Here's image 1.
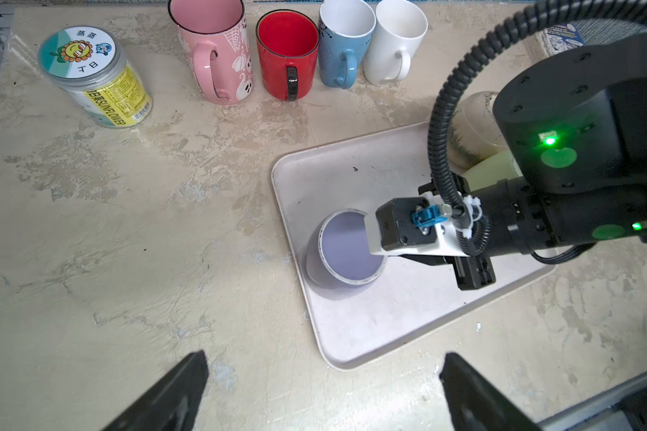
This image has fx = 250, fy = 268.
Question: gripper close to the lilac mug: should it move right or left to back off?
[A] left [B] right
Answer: B

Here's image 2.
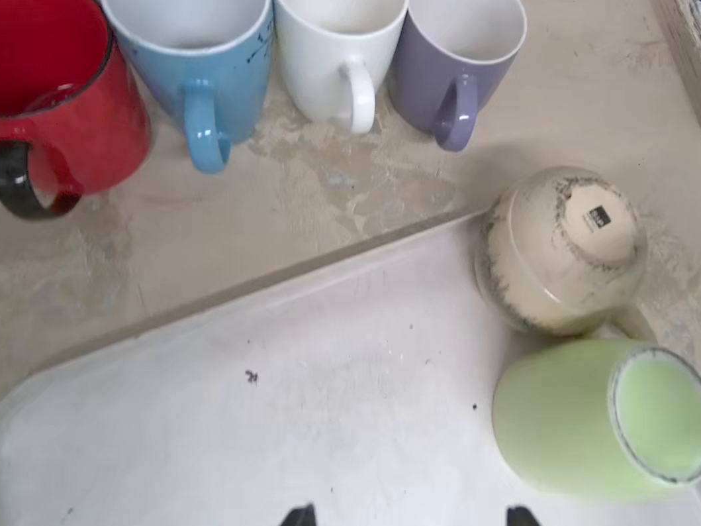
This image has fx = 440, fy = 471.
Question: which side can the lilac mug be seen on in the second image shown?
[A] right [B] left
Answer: A

